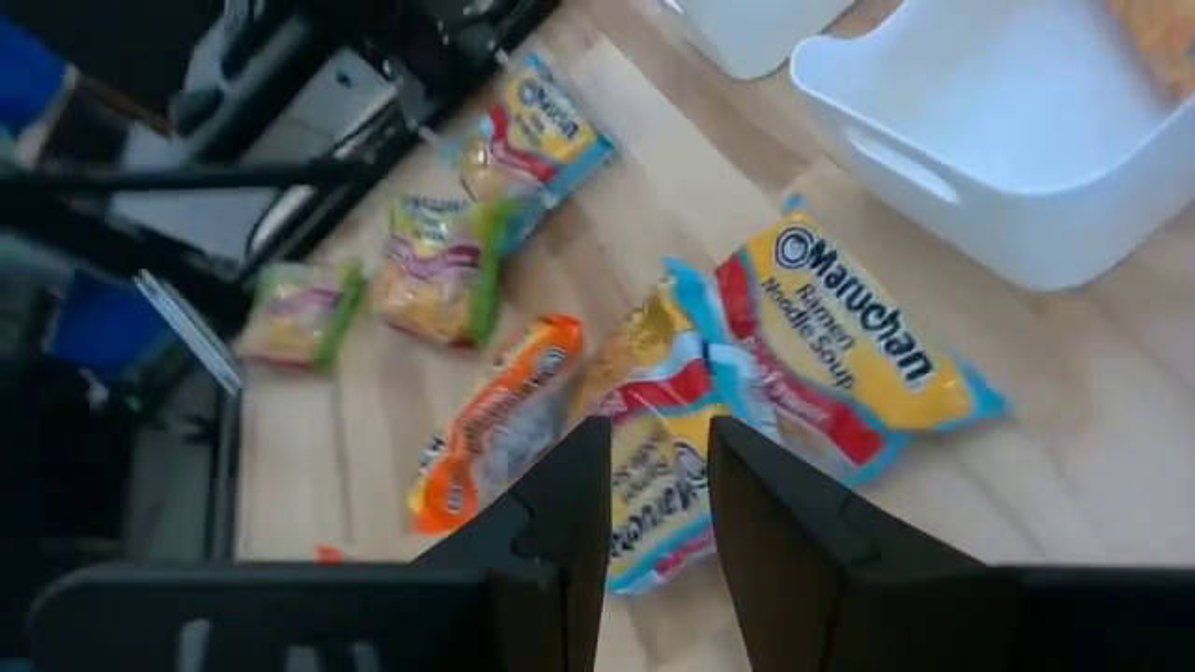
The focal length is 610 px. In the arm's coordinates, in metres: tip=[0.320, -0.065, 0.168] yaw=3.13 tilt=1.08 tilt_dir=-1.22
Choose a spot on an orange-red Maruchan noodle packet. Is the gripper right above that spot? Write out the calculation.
Orange-red Maruchan noodle packet: pixel (505, 430)
Where the gripper would land: (881, 606)
Offset right in the image ≈ -0.144 m
Offset up in the image ≈ 0.088 m
Image right, in the arm's axes = (cos(yaw), sin(yaw)) = (cos(3.13), sin(3.13)) = (-1.000, 0.012)
Image up, in the arm's axes = (-sin(yaw), cos(yaw)) = (-0.012, -1.000)
Move = offset right × image right + offset up × image up = -0.144 × (-1.000, 0.012) + 0.088 × (-0.012, -1.000) = (0.143, -0.090) m
New position = tip + move = (0.320, -0.065) + (0.143, -0.090) = (0.463, -0.155) m
Distance to move = √(0.143² + (-0.090)²) = 0.169 m
Lined up (within 0.02 m)? 0.169 ≥ 0.02, so no
